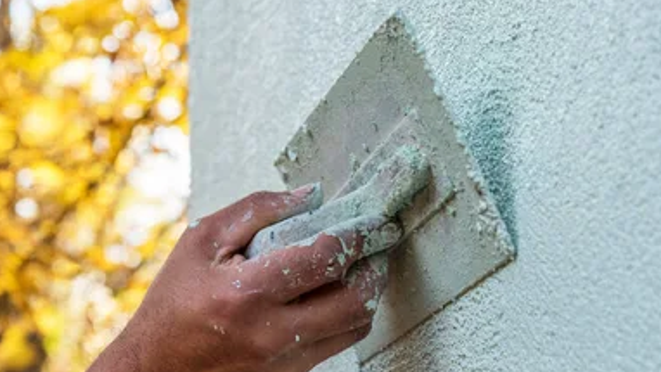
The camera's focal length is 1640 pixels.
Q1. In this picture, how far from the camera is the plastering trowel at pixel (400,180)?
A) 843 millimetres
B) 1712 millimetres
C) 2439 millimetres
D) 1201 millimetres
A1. A) 843 millimetres

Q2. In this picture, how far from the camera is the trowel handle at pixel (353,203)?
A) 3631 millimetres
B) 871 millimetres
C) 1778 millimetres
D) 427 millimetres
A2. B) 871 millimetres

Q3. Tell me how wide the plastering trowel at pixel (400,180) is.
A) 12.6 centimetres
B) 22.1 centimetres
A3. A) 12.6 centimetres

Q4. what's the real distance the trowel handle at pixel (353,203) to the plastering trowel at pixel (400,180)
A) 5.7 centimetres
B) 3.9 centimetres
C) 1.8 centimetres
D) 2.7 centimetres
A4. B) 3.9 centimetres

